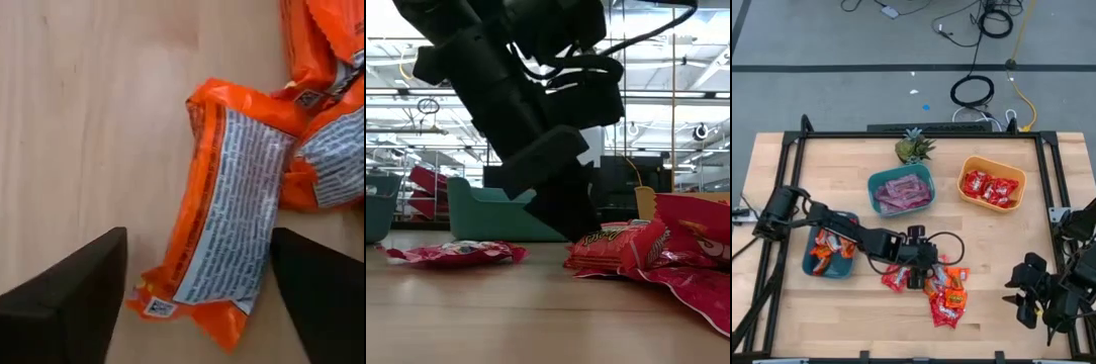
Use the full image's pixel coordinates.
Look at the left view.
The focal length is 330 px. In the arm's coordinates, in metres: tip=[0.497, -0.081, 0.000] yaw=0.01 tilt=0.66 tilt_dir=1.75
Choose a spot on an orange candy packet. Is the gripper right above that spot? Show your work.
Orange candy packet: at (228, 206)
Going straight down, the gripper lands at: (205, 242)
Offset right in the picture ≈ 0.008 m
Offset up in the picture ≈ 0.008 m
Picture right, in the arm's axes = (cos(yaw), sin(yaw)) = (cos(0.01), sin(0.01)) = (1.000, 0.010)
Picture up, in the arm's axes = (-sin(yaw), cos(yaw)) = (-0.010, 1.000)
Move = offset right * picture right + offset up * picture up = 0.008 * (1.000, 0.010) + 0.008 * (-0.010, 1.000) = (0.008, 0.008) m
Target = tip + move = (0.497, -0.081) + (0.008, 0.008) = (0.505, -0.073) m
Distance to move = sqrt(0.008^2 + 0.008^2) = 0.011 m
Lined up (within 0.02 m)? 0.011 < 0.02, so yes
